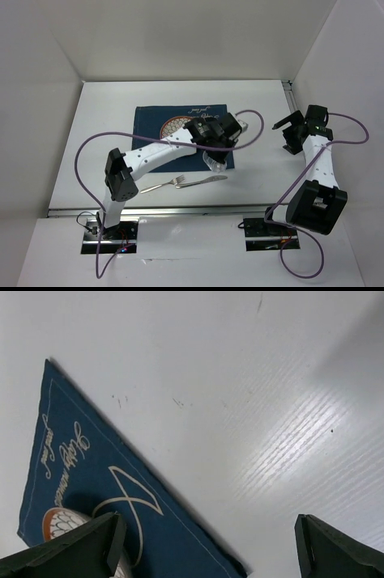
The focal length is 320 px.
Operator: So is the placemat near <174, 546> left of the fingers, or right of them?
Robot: For the placemat near <174, 546>, it's left.
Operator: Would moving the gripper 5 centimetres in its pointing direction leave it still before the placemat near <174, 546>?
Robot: yes
